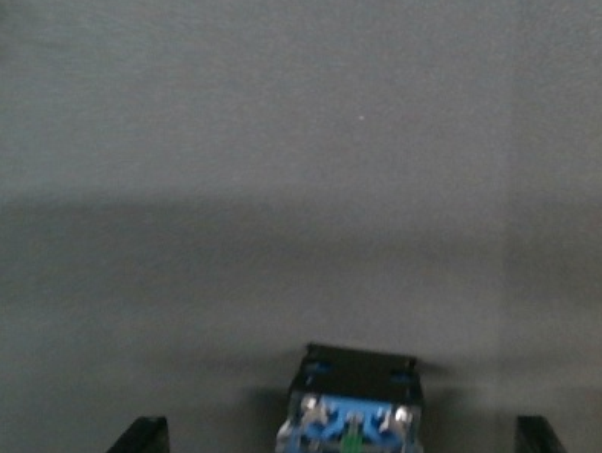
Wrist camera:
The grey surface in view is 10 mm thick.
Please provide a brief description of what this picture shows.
The picture shows a plain grey surface with a small black and blue component, partly clear with a bit of green, near the bottom edge between two dark gripper tips.
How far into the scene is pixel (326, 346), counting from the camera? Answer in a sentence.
Pixel (326, 346) has a depth from the camera of 17.7 centimetres.
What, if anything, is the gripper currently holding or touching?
The gripper does not appear to be holding anything.
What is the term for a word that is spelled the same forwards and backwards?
Such a word is called a palindrome.
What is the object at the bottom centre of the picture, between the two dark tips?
A small black and blue component
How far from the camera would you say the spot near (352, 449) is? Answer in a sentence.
The range from the camera to the spot near (352, 449) is 15.2 centimetres.
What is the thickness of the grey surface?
The grey surface is 10 mm thick.
